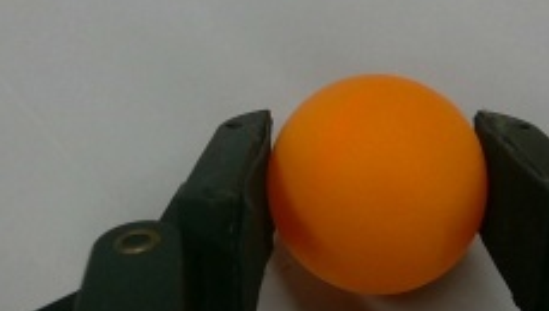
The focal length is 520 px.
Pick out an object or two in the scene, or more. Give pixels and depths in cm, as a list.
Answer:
- held ball (375, 183): 7.3 cm

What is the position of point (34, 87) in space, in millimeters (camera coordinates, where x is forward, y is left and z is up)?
(132, 57, 17)

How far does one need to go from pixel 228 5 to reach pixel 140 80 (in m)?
0.030

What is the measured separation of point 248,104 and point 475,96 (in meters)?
0.056

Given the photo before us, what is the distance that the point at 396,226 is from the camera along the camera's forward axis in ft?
0.243

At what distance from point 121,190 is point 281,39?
0.175ft

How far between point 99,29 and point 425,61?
0.275ft

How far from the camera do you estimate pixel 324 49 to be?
132 mm

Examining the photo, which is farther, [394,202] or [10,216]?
[10,216]

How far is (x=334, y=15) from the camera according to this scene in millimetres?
135

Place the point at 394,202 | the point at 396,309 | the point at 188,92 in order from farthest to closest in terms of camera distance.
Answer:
the point at 188,92
the point at 396,309
the point at 394,202

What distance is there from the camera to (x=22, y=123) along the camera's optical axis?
0.128 metres

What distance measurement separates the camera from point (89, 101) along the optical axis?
0.129 m

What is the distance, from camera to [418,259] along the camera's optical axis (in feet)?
0.251

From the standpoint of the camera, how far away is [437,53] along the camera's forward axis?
129 millimetres

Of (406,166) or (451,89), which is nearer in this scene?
(406,166)

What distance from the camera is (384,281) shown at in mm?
79

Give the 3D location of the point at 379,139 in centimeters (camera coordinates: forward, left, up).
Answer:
(7.5, -1.5, 0.2)
